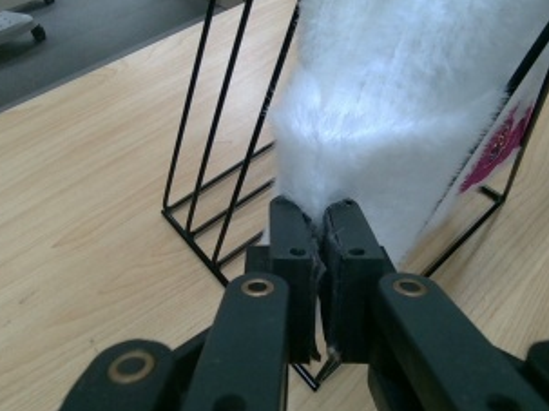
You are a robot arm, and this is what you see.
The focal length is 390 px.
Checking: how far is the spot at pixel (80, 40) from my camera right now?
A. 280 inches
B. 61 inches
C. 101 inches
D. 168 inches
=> B.
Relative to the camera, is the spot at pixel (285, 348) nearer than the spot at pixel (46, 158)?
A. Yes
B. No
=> A.
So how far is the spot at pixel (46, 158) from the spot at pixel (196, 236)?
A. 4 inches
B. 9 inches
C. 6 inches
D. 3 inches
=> C.
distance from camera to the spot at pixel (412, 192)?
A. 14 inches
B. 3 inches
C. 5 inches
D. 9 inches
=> C.
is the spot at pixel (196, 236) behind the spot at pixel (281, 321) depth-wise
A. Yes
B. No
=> A.
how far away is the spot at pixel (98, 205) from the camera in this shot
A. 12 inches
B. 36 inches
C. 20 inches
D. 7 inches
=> A.
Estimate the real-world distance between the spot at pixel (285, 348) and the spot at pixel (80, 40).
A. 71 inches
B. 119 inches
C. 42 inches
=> A.
